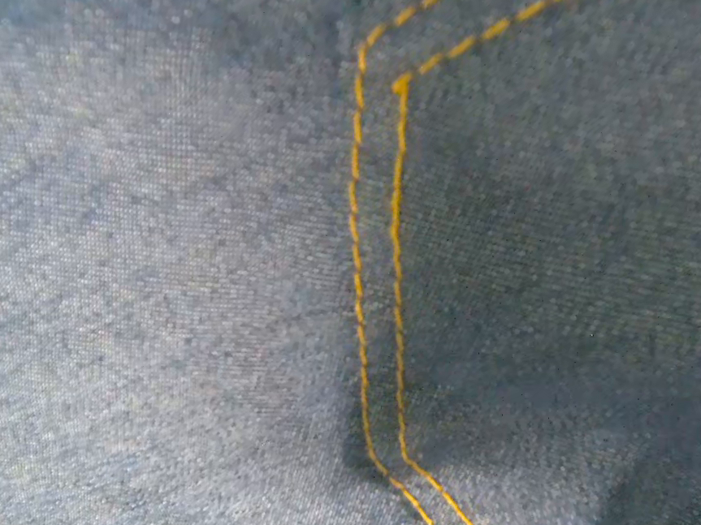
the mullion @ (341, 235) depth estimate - Not in the image.
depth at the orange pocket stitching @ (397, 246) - 87 mm.
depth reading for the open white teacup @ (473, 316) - No open white teacup in this image.
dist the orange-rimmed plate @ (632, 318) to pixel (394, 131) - Not in frame.
